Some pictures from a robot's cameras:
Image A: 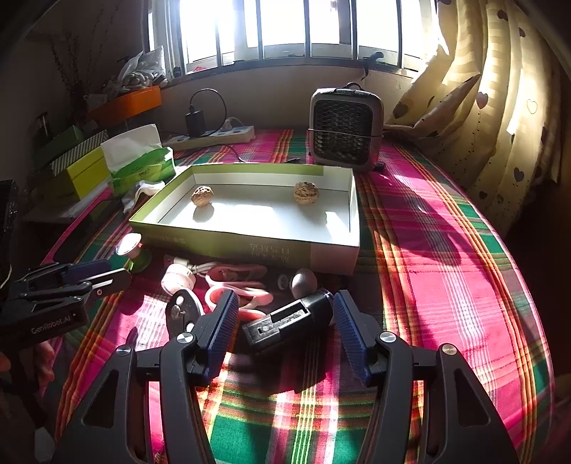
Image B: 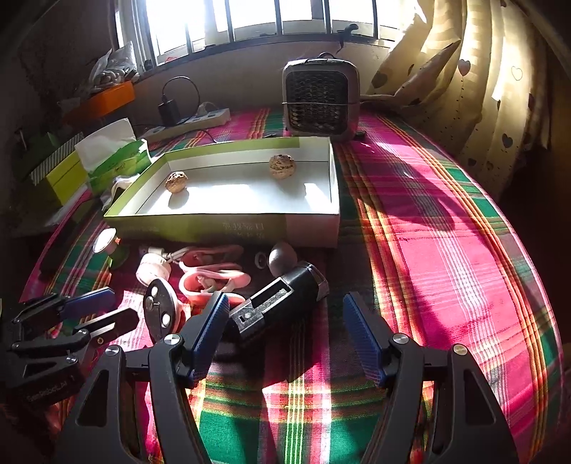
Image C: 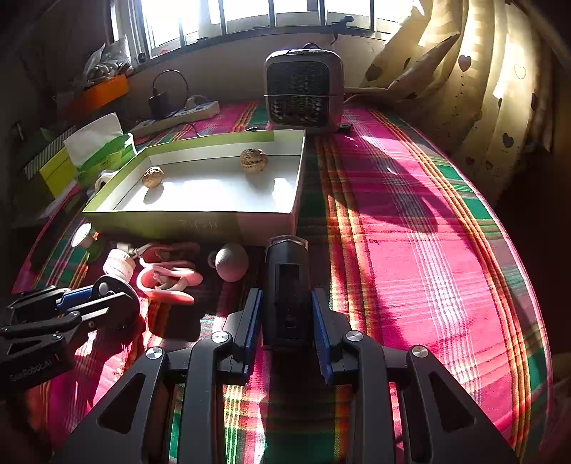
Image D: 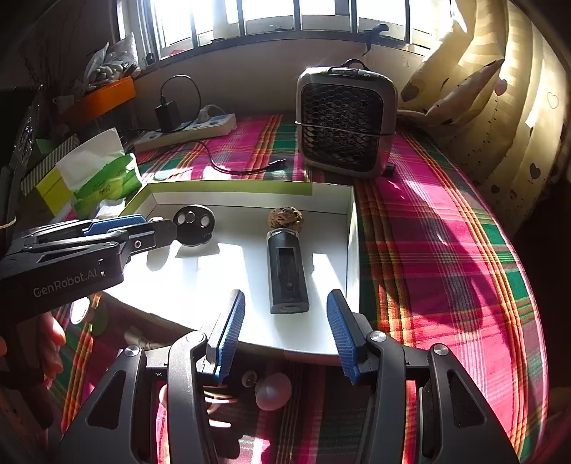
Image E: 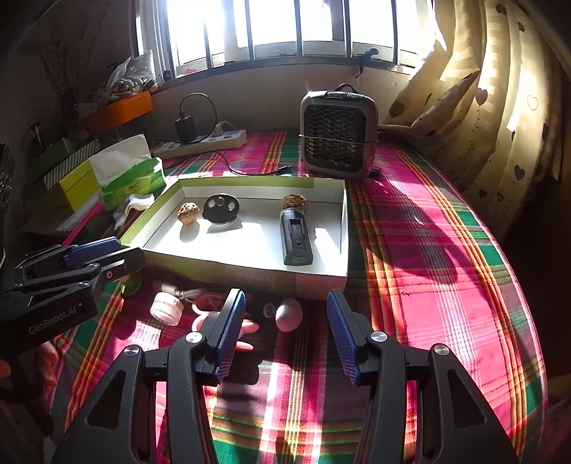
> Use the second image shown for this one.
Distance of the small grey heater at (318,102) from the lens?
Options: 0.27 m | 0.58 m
0.27 m
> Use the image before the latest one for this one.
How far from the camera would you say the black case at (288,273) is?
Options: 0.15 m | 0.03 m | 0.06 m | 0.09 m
0.15 m
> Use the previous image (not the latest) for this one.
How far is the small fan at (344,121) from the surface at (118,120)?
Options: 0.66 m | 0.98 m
0.66 m
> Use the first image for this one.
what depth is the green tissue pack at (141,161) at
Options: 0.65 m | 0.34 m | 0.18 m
0.34 m
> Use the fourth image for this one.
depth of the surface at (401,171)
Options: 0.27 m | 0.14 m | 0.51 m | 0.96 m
0.27 m
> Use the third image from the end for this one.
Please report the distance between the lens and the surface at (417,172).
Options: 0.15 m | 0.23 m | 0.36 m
0.23 m
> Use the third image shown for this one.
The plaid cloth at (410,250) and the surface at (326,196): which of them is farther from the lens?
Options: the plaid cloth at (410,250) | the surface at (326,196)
the surface at (326,196)
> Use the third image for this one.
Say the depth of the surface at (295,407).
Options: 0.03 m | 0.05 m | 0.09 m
0.09 m
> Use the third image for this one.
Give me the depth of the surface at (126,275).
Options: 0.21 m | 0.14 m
0.14 m
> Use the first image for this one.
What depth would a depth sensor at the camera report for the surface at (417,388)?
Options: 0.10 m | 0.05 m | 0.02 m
0.10 m
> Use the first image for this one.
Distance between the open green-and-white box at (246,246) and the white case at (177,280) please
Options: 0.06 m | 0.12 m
0.06 m
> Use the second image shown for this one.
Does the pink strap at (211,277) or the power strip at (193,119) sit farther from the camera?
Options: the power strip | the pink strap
the power strip
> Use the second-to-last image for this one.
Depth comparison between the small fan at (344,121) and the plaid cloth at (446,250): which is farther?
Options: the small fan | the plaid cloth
the small fan
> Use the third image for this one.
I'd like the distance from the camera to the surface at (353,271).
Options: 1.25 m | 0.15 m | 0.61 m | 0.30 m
0.15 m
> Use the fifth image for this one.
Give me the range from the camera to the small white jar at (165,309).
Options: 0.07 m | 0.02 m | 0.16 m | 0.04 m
0.16 m
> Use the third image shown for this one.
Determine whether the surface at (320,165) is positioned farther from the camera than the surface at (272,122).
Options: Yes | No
No
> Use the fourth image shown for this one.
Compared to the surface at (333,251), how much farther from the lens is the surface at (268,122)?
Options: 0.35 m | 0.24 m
0.24 m
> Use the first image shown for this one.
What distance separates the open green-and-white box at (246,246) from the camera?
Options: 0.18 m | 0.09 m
0.18 m
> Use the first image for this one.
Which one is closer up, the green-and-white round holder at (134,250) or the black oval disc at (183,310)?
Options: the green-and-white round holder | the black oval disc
the black oval disc
